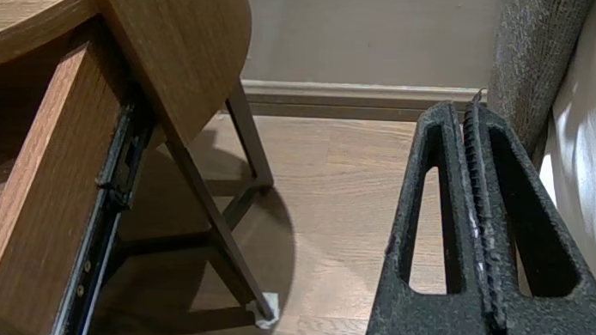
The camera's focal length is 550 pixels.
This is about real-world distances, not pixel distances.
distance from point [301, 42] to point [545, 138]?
448 mm
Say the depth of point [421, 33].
739 mm
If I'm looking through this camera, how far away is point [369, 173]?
926 mm
